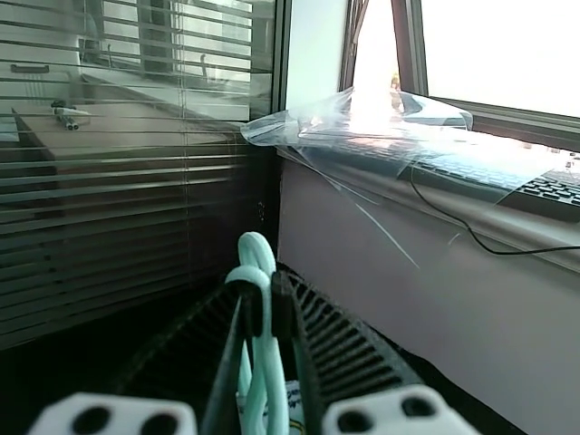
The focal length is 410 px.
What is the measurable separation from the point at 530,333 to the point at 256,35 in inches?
23.44

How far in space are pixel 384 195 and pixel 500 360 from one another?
26.0 centimetres

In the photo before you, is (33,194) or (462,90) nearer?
(33,194)

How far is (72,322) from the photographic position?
669 millimetres

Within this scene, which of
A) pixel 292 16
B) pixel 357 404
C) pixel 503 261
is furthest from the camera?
pixel 292 16

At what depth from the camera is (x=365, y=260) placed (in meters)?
0.674

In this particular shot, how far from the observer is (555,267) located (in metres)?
0.444

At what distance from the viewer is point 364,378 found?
0.087 meters

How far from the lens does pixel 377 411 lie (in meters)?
0.075

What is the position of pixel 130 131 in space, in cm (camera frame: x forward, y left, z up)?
(63.8, 24.3, 12.4)

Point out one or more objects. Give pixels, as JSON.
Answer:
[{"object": "window sill", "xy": [535, 237]}]

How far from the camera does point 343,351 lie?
9.6 cm

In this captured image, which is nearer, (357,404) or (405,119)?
(357,404)

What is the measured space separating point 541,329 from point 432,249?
6.10 inches

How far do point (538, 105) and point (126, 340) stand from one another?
2.793ft

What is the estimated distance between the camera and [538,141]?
76.4 cm

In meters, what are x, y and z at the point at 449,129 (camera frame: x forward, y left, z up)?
(0.687, -0.268, 0.138)

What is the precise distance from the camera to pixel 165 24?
604mm
